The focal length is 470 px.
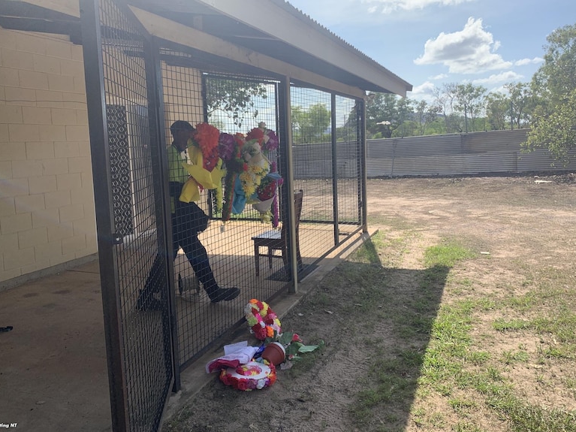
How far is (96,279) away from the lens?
5680 mm

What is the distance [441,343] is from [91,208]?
4842 millimetres

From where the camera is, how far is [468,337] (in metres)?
3.90

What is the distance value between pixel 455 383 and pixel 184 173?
233cm

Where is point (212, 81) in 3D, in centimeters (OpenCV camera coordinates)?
(-76, -136, 475)

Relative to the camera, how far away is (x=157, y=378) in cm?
272

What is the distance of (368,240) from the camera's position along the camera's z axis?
25.5 ft

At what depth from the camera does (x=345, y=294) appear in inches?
203

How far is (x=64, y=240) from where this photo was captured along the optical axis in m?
6.03

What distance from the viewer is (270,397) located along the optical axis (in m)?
3.05

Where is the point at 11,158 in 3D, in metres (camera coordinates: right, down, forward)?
(-3.09, -0.64, 5.23)

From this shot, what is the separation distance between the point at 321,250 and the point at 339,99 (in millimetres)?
2193

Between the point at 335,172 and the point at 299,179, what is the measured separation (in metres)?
0.98

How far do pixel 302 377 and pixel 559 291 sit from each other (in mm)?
3173

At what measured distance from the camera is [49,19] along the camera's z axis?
3.43 metres

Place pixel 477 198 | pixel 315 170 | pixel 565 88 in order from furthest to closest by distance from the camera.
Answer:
pixel 565 88 > pixel 477 198 > pixel 315 170

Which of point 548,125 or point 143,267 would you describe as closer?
point 143,267

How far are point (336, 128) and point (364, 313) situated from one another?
114 inches

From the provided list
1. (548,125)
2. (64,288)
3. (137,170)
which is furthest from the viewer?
(548,125)

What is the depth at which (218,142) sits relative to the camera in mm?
3280

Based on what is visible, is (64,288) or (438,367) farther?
(64,288)

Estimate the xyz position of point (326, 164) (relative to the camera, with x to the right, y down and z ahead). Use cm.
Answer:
(53, -71, 649)

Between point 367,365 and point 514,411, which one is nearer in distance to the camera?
point 514,411
